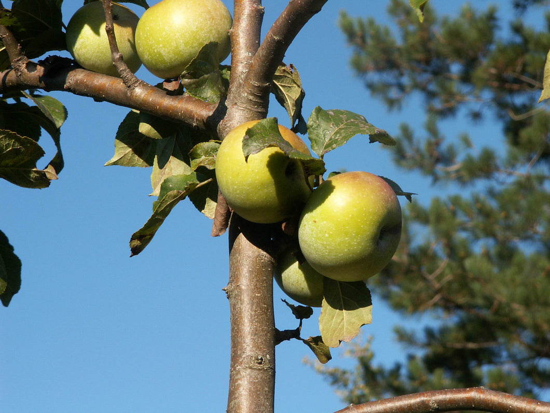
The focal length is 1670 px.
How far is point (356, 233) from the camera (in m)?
1.108
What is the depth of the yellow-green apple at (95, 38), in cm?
125.9
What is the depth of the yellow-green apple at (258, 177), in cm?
110.3
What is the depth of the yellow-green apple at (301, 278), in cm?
116.2
